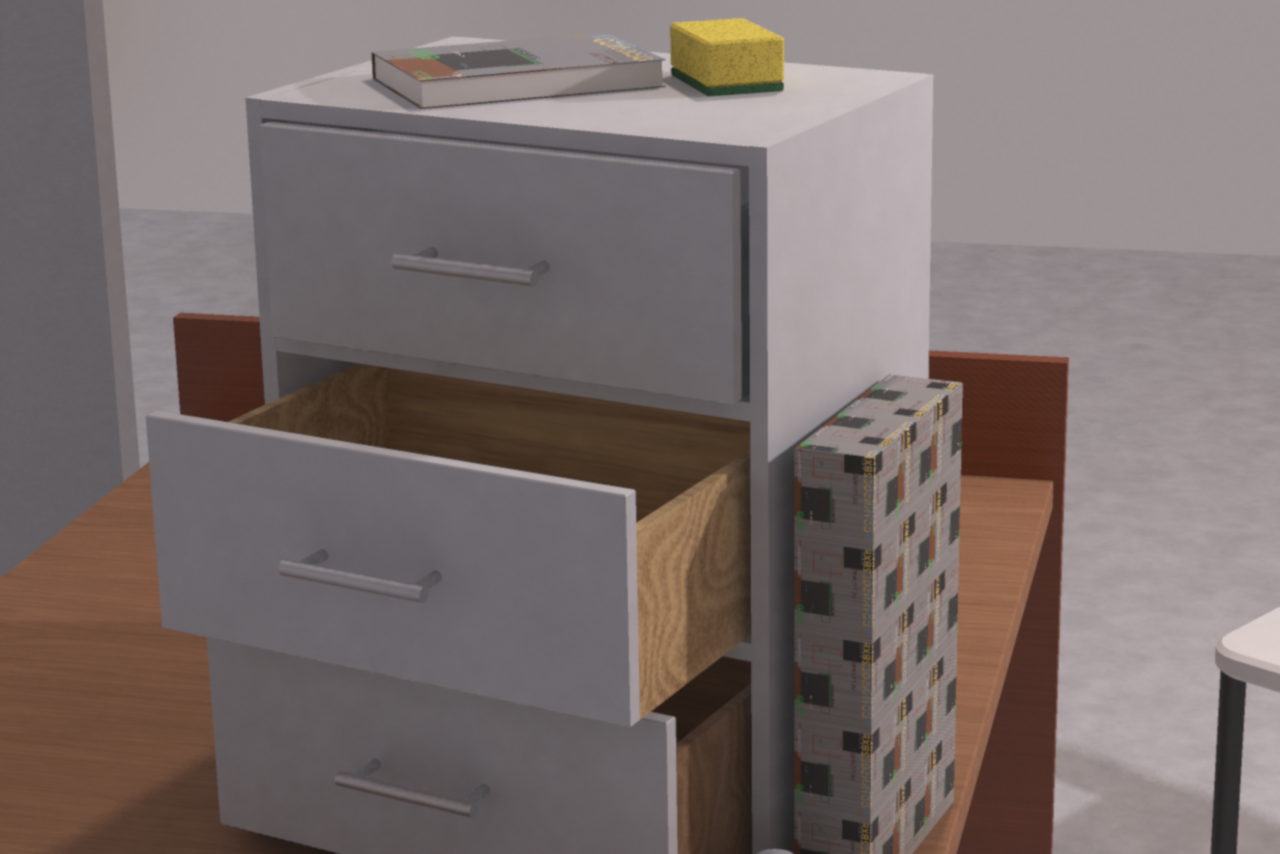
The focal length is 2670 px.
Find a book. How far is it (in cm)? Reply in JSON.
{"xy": [516, 70], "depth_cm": 183.2}
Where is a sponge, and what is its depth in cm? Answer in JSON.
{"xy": [727, 57], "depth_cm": 182.9}
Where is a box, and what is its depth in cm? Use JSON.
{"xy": [877, 619], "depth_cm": 175.2}
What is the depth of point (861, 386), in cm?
185.6
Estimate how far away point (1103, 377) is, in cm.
530.2
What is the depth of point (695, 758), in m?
1.750
